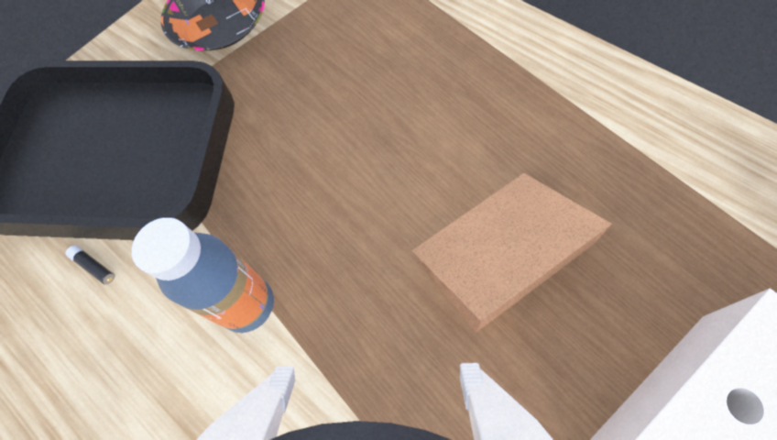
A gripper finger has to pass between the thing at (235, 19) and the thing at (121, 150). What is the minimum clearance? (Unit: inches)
0.8
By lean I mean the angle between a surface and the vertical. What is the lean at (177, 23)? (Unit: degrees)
46
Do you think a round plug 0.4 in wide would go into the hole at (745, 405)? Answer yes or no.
yes
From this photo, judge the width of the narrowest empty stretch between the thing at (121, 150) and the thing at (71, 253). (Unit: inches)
0.3
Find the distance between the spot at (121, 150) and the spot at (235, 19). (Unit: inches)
6.7
